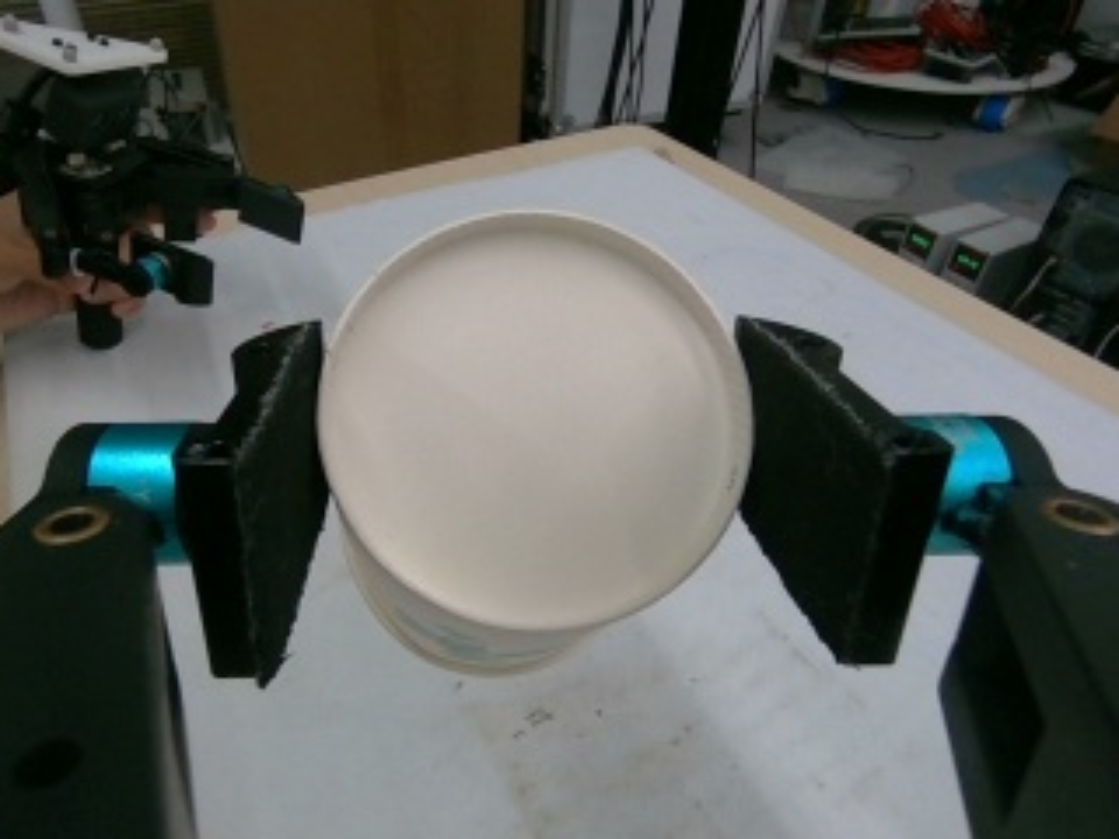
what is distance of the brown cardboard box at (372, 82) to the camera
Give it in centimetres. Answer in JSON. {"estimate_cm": 176.9}
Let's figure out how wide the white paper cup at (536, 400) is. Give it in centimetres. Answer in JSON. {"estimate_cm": 5.5}
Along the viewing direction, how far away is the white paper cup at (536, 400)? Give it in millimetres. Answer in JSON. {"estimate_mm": 98}
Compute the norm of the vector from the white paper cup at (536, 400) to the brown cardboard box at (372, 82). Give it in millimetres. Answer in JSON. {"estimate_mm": 1859}
